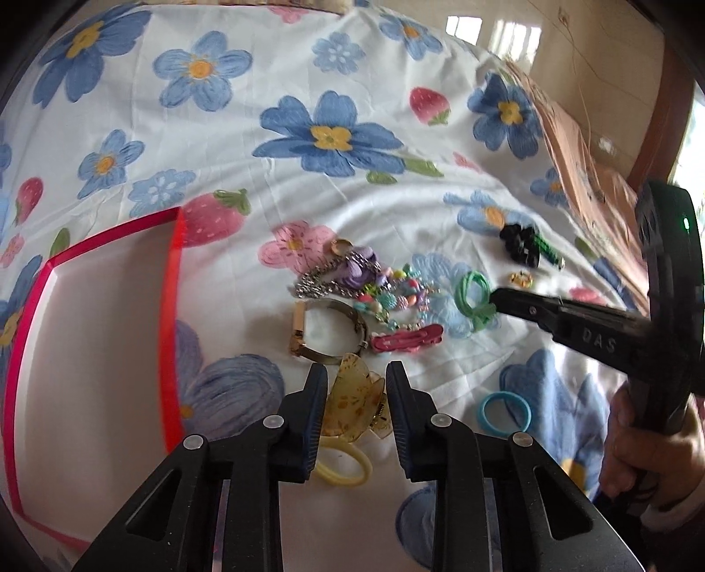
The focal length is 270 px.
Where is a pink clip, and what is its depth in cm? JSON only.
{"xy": [427, 336], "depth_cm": 20.7}
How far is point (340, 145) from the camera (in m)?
0.449
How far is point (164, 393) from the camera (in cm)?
11.4
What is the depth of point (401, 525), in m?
0.110
